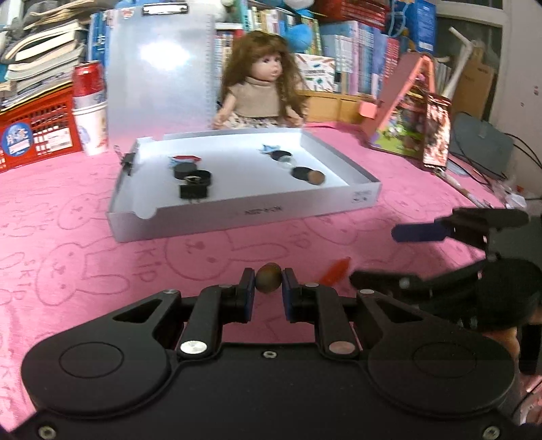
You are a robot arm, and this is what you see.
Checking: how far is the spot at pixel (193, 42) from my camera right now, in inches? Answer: 16.2 in
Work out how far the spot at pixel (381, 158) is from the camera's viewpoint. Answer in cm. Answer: 47.5 cm
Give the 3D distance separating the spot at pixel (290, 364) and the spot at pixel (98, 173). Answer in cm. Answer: 40.2 cm
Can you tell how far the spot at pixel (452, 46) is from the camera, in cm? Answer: 57.9 cm
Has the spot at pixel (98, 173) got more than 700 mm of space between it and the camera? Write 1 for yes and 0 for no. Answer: 0
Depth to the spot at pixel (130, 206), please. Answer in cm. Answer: 25.5 cm
